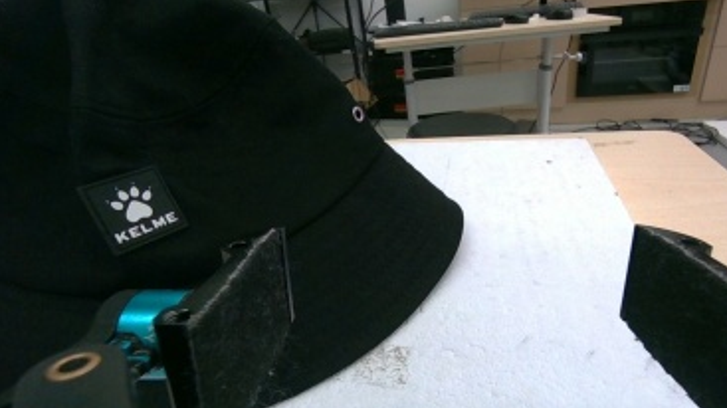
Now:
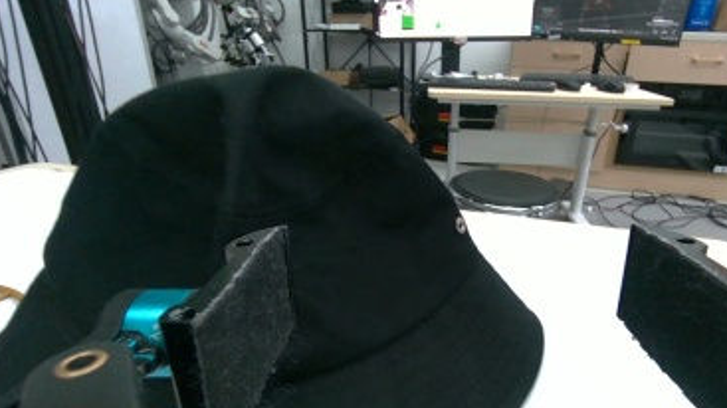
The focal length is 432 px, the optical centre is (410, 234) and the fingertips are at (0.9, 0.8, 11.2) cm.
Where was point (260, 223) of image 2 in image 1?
[136, 126]
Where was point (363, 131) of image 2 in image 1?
[234, 22]
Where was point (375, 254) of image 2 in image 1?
[271, 152]
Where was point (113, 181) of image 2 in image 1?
out of view
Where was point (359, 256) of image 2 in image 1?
[254, 155]
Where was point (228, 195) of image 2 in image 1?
[79, 87]
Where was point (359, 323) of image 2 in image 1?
[259, 218]
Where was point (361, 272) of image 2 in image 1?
[257, 170]
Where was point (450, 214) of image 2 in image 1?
[345, 103]
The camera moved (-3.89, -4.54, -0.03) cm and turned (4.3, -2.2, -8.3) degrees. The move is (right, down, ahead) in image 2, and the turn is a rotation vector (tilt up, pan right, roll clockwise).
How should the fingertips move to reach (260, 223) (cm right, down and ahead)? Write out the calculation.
Match in image 1: (136, 126)
Lens distortion: small
Without the rotation = (136, 126) rotated by (-4.3, 2.2, 8.3) degrees = (179, 126)
Shift in y = 126 - 223 = -97 px
Pixels from centre = 126 - 234 = -108 px
Depth = (focal length · move down - pixels from centre · move ahead) / shift = (432 · (-4.54) - (-108) · (-0.03)) / (-97) = (-1961.28 - 3.24) / (-97) = -1964.52 / (-97) = 20.3 cm
Right of the camera = (x - centre x) · depth / focal length = (260 - 410) · 20.3 / 432 = -7.0 cm
Down from the camera = (y - centre y) · depth / focal length = (223 - 234) · 20.3 / 432 = -0.5 cm
From the fingertips = (right, down, depth) - fingertips = (-7.0, -0.5, 20.3) - (0.9, 0.8, 11.2) = (-7.9, -1.3, 9.1) cm
If I closed now, would that point be between the fingertips? no
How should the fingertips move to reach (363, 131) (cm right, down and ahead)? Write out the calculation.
Match in image 1: (234, 22)
Lens distortion: small
Without the rotation = (234, 22) rotated by (-4.3, 2.2, 8.3) degrees = (287, 43)
Shift in y = 43 - 131 = -88 px
Pixels from centre = 43 - 234 = -191 px
Depth = (focal length · move down - pixels from centre · move ahead) / shift = (432 · (-4.54) - (-191) · (-0.03)) / (-88) = (-1961.28 - 5.73) / (-88) = -1967.01 / (-88) = 22.4 cm
Right of the camera = (x - centre x) · depth / focal length = (363 - 410) · 22.4 / 432 = -2.4 cm
Down from the camera = (y - centre y) · depth / focal length = (131 - 234) · 22.4 / 432 = -5.3 cm
From the fingertips = (right, down, depth) - fingertips = (-2.4, -5.3, 22.4) - (0.9, 0.8, 11.2) = (-3.3, -6.1, 11.2) cm
If I closed now, would that point be between the fingertips? no
